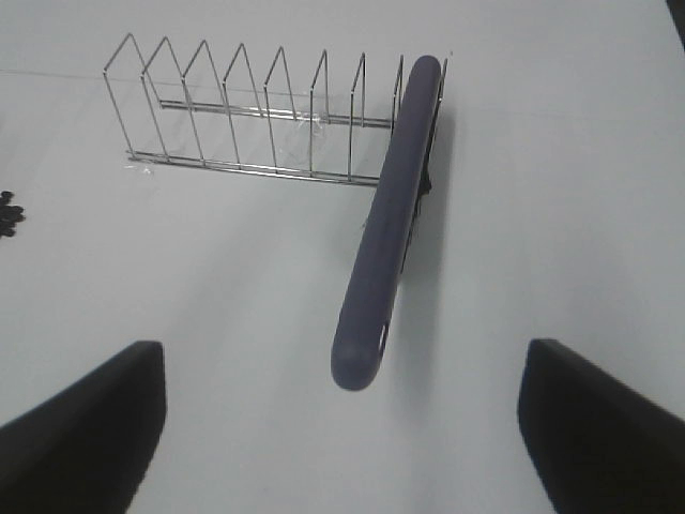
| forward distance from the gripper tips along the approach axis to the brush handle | 21.1 cm. |
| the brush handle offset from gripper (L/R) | 3.4 cm to the right. |
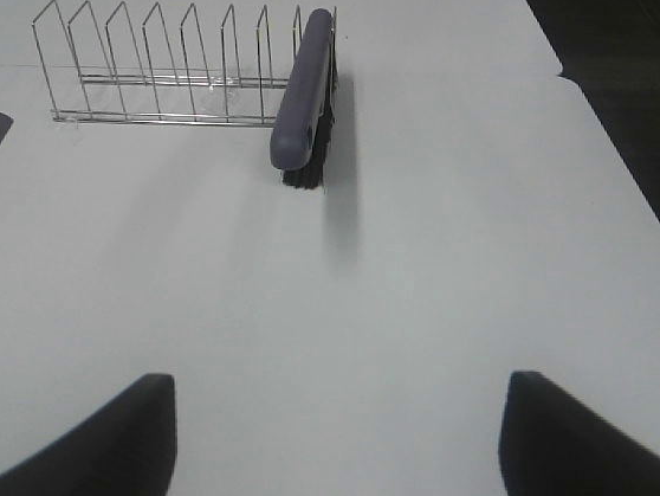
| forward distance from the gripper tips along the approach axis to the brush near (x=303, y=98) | 35.8 cm. |
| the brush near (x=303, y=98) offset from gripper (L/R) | 1.9 cm to the left. |
